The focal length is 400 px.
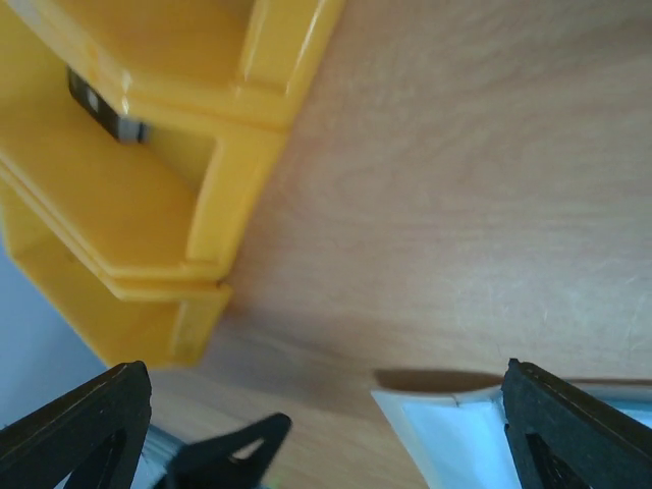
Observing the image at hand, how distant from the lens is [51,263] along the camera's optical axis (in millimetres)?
332

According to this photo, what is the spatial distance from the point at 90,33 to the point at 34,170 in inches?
5.23

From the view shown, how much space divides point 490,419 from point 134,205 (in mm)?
234

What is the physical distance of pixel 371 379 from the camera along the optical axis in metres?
0.26

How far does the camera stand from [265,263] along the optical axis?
0.27m

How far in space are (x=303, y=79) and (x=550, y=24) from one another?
85 millimetres

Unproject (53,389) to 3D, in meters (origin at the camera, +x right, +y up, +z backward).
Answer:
(-0.394, -0.216, -0.578)

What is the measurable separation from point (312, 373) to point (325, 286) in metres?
0.09

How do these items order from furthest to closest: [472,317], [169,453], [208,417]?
[169,453], [208,417], [472,317]

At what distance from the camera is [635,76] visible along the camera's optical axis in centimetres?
12.2

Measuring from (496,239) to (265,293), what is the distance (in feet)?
0.54

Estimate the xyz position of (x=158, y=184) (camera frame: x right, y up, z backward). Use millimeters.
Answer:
(-108, 37, -262)

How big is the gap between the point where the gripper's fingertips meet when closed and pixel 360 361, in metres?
0.17

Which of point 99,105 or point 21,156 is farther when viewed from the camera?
point 99,105

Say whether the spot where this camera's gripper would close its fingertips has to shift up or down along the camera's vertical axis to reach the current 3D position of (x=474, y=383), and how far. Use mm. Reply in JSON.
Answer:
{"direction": "down", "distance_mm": 42}

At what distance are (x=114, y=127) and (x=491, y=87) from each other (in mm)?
233

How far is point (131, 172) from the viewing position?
0.26m

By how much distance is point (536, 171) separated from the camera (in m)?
0.15

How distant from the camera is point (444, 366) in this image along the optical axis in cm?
21.9

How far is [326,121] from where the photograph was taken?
19.1 cm

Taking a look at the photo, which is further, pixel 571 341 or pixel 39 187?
pixel 39 187

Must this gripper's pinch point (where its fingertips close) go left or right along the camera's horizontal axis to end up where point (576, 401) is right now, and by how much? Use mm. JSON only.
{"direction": "right", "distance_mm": 44}

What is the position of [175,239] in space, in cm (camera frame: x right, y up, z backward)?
(-8.9, 0.1, -24.3)

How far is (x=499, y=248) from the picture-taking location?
0.17m

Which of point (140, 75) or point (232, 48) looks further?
point (232, 48)

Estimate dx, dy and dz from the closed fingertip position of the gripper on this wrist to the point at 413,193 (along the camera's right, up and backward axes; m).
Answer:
(0.040, 0.056, -0.087)

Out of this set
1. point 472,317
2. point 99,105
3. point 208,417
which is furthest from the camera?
point 208,417
